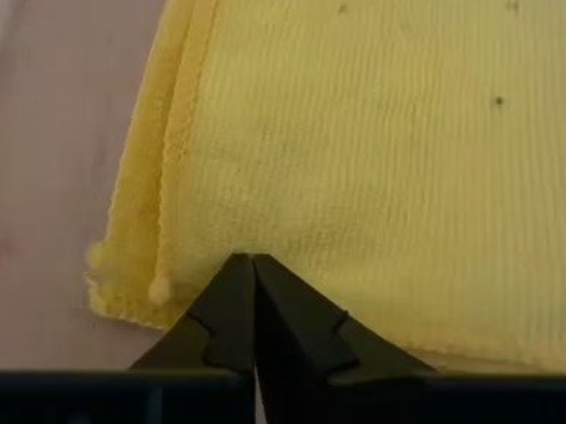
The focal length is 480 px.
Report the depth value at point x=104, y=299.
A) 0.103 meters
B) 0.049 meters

A)

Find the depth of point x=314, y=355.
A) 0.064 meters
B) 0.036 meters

A)

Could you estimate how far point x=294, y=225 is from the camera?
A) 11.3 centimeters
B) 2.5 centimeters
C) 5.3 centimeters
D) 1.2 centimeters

A)

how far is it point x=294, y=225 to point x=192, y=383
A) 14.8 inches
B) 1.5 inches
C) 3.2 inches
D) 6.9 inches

C)

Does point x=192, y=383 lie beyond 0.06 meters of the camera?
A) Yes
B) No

B)

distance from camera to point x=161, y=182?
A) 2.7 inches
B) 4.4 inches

B)

